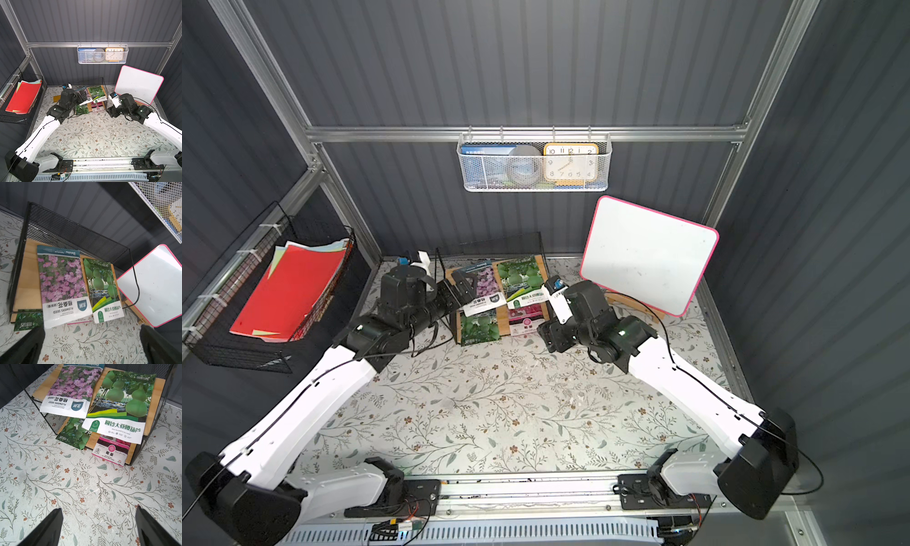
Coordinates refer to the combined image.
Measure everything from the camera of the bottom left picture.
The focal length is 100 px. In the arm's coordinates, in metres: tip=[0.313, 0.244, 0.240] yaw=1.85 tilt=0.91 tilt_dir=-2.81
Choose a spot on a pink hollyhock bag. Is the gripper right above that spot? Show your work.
Pink hollyhock bag: pixel (111, 451)
Going straight down, the gripper lands at: (105, 509)
Error right in the image: about 0.021 m
Error up in the image: about 0.167 m
Image right, in the arm's axes = (cos(yaw), sin(yaw)) = (cos(1.85), sin(1.85)) = (-0.276, 0.961)
Image up, in the arm's axes = (-sin(yaw), cos(yaw)) = (-0.961, -0.276)
Move = error right * image right + error up * image up = 0.021 * (-0.276, 0.961) + 0.167 * (-0.961, -0.276) = (-0.166, -0.026) m
Goal = tip + move = (0.313, 0.244) + (-0.166, -0.026) = (0.147, 0.218) m
Distance to move = sqrt((-0.166)^2 + (-0.026)^2) = 0.168 m
Lined up (within 0.02 m)? 0.168 >= 0.02, so no
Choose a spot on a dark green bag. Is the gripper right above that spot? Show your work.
Dark green bag: pixel (74, 435)
Going straight down, the gripper lands at: (105, 509)
Error right in the image: about -0.110 m
Error up in the image: about 0.230 m
Image right, in the arm's axes = (cos(yaw), sin(yaw)) = (cos(1.85), sin(1.85)) = (-0.276, 0.961)
Image up, in the arm's axes = (-sin(yaw), cos(yaw)) = (-0.961, -0.276)
Move = error right * image right + error up * image up = -0.110 * (-0.276, 0.961) + 0.230 * (-0.961, -0.276) = (-0.191, -0.169) m
Goal = tip + move = (0.313, 0.244) + (-0.191, -0.169) = (0.122, 0.075) m
Distance to move = sqrt((-0.191)^2 + (-0.169)^2) = 0.255 m
Lined up (within 0.02 m)? 0.255 >= 0.02, so no
